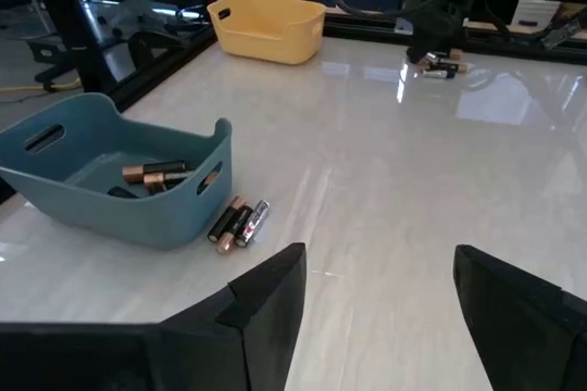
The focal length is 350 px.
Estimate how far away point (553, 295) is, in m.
0.07
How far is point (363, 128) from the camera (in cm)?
37.6
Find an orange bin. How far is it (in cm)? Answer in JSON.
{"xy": [288, 26], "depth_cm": 44.4}
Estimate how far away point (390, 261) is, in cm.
25.2
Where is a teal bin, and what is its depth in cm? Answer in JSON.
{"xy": [59, 155], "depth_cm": 28.6}
